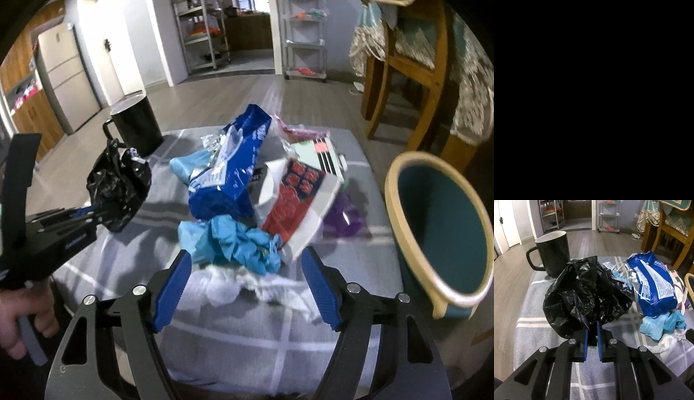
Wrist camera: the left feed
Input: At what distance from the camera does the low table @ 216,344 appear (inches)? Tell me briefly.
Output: From the lens, the low table @ 216,344 is about 5.3 in away.
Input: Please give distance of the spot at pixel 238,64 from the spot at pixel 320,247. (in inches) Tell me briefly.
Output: From the spot at pixel 238,64 to the spot at pixel 320,247 it is 97.0 in.
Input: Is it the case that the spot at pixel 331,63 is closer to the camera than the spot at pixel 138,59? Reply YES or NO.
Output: YES
